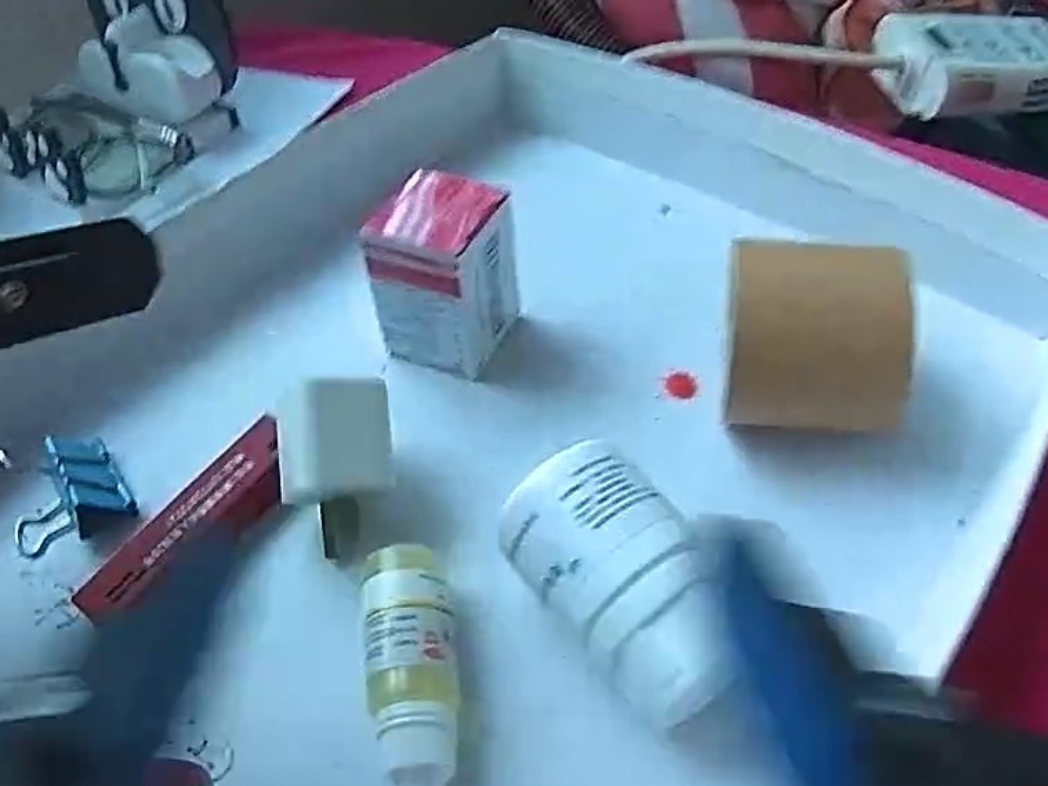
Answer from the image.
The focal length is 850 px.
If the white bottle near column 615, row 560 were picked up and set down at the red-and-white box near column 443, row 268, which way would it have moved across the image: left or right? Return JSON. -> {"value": "left"}
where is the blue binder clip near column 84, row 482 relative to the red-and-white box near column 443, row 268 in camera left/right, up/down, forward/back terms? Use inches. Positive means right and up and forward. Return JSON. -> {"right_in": -4.1, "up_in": -2.4, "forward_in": 0.0}
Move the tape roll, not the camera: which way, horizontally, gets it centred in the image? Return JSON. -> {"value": "left"}
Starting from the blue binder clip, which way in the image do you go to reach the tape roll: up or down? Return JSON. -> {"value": "up"}
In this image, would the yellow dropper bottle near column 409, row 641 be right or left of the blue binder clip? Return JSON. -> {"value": "right"}
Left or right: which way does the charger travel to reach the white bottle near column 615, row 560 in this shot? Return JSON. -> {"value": "right"}
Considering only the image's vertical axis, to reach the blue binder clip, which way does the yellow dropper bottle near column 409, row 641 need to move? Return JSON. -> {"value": "up"}
